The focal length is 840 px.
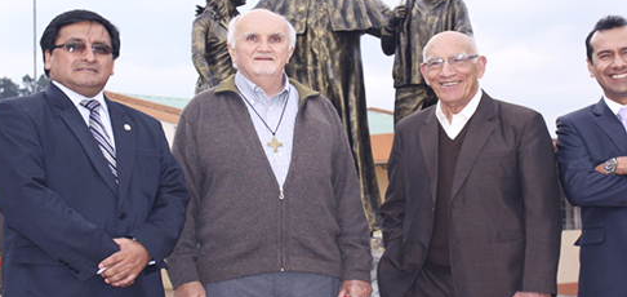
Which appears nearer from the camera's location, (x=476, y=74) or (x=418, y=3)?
(x=476, y=74)

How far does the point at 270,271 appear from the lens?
3.34 metres

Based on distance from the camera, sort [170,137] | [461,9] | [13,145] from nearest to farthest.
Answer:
[13,145] → [461,9] → [170,137]

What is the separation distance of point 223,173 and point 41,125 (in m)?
0.72

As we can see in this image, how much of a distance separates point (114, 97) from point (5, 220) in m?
14.0

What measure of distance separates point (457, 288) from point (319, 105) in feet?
3.22

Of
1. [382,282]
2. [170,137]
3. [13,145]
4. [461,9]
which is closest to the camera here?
[13,145]

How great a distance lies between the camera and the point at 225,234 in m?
3.36

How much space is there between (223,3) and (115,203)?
380cm

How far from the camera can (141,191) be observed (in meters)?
3.22

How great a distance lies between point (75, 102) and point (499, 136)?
1.68 m

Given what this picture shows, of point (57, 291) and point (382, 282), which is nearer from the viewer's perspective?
point (57, 291)

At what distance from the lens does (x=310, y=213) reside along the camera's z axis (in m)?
3.41

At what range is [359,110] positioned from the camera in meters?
6.03

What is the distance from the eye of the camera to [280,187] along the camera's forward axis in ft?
11.1

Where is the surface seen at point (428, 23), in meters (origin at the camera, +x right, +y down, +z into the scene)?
(0.81, -0.87, 5.84)

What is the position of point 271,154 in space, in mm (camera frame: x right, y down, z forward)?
(-170, 23, 3446)

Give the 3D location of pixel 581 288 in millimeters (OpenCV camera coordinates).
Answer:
(1159, 606, 3632)

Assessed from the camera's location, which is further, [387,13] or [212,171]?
[387,13]

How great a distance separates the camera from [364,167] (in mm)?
6090

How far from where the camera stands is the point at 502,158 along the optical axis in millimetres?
3356

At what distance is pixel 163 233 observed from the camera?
3.16 m

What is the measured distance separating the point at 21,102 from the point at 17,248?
1.76 feet
